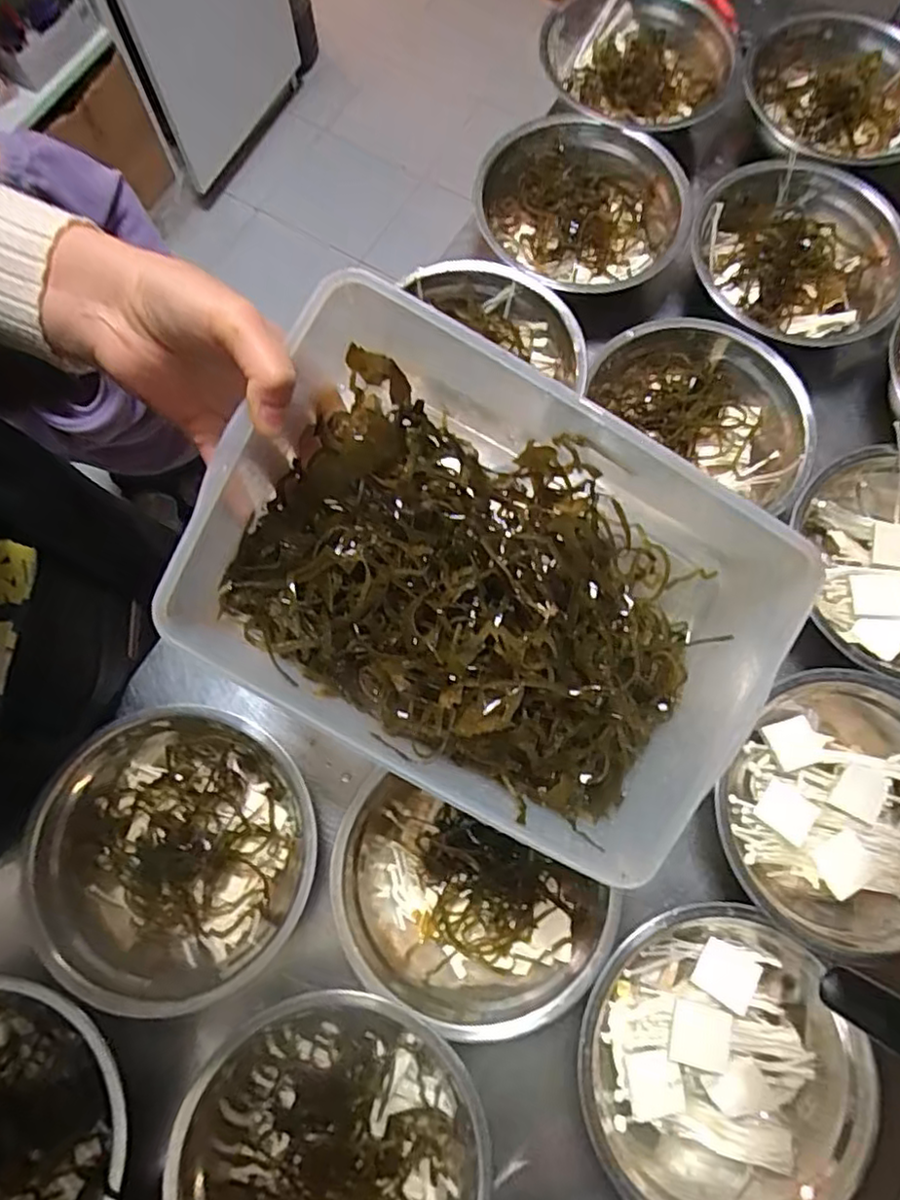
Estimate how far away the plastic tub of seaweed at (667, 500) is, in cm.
33.9
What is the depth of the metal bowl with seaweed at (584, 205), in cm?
60.5
